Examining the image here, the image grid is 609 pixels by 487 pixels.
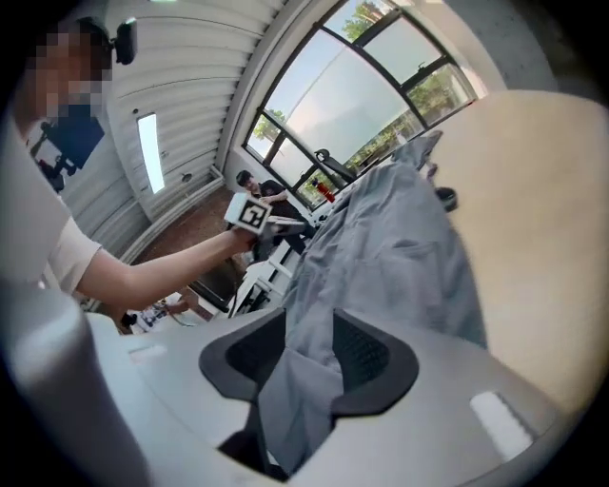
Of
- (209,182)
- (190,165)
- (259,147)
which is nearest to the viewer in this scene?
(190,165)

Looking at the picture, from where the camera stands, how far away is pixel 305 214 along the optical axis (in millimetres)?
3005

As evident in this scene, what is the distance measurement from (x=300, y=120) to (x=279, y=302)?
299.4 centimetres

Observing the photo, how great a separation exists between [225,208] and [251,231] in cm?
342.0

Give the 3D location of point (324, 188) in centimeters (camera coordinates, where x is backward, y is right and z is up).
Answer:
(-238.0, 26.9, 89.8)

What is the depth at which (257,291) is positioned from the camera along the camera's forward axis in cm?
275.2

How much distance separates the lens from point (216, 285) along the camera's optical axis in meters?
1.045

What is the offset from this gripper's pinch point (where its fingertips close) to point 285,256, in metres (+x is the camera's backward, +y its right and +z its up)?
(-3.619, -0.584, -0.357)

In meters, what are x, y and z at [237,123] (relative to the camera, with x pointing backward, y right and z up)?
(-1.976, -1.266, 2.102)

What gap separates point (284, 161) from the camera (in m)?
2.580

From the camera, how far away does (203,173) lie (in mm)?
2615

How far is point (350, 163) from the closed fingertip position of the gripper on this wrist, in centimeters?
259.8

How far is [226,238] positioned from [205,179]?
371.7cm

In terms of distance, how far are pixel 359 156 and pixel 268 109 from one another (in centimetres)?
178.5

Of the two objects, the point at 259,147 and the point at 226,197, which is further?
the point at 226,197

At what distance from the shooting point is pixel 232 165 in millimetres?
2730

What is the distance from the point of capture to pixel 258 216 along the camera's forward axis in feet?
0.968

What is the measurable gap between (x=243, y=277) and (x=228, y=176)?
286.9 centimetres

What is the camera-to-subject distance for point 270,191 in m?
1.546

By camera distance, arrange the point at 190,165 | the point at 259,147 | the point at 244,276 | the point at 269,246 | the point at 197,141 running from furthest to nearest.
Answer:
1. the point at 259,147
2. the point at 190,165
3. the point at 197,141
4. the point at 244,276
5. the point at 269,246

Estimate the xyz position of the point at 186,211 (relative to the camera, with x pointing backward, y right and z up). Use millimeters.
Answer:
(-2503, -2632, 628)

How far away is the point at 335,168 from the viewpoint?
1477 mm

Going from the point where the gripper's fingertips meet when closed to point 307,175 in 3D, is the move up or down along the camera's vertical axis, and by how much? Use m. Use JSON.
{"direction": "up", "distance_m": 1.317}

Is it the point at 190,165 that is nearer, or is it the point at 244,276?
the point at 244,276

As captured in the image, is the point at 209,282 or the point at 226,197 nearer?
the point at 209,282

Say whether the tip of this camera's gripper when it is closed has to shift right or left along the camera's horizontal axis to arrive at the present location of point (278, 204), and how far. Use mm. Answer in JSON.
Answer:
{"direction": "left", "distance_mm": 328}

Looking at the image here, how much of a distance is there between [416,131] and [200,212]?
421.4 centimetres
